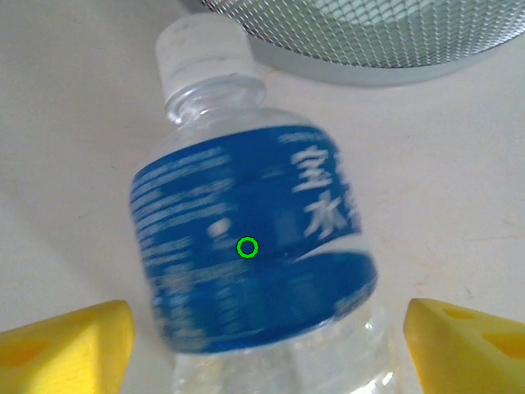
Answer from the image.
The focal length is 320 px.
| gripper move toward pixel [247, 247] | left 0.00 m / up 0.03 m / back 0.01 m |
